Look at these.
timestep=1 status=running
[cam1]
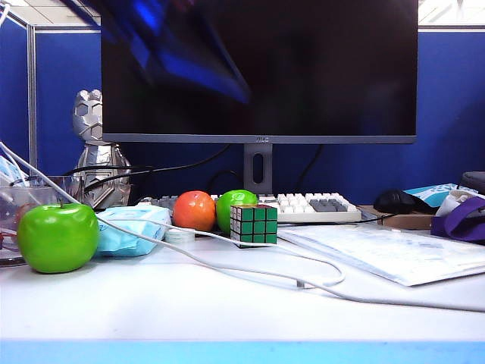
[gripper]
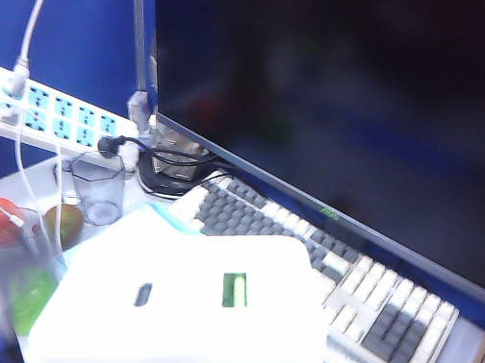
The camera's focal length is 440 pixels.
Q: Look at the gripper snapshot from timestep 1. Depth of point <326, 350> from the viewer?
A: Approximately 0.580 meters.
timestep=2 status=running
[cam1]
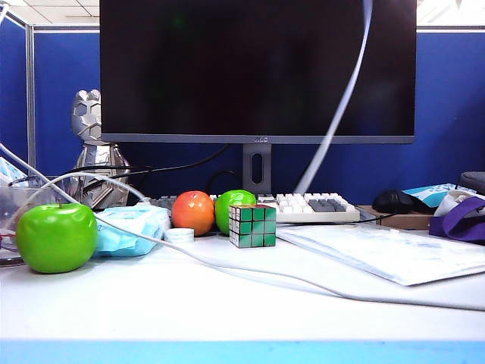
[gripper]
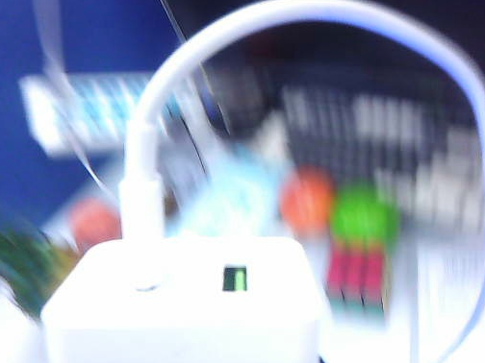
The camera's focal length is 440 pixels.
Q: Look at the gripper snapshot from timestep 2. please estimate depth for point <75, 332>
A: I'd estimate 0.086 meters.
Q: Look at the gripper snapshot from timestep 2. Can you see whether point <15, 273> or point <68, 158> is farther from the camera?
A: Point <68, 158>.
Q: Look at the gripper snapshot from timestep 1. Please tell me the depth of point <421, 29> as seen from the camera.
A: I'd estimate 0.381 meters.
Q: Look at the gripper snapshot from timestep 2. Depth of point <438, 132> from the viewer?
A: Around 0.549 meters.
